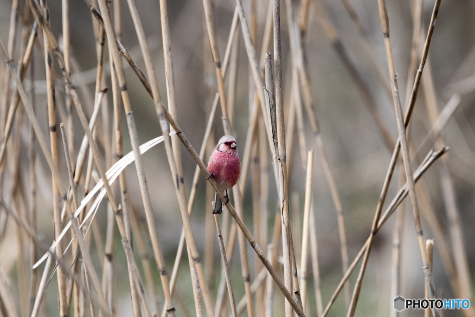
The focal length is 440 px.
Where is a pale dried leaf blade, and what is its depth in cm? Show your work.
Position in the image: (99, 186)
Edge pixels: (33, 268), (172, 132)
Apparent span = √((172 − 33)² + (268 − 132)²) = 194 px
Real span ≈ 32.0 cm
Distance = focal length × real span ÷ apparent span = 440 × 32.0 ÷ 194 = 72.6 cm
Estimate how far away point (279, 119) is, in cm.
76.2
